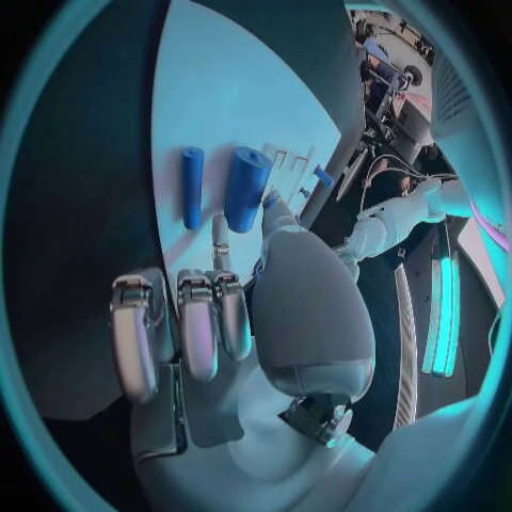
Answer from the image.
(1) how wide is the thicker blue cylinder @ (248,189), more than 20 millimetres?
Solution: Yep
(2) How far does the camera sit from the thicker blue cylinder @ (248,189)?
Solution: Approx. 4.3 inches
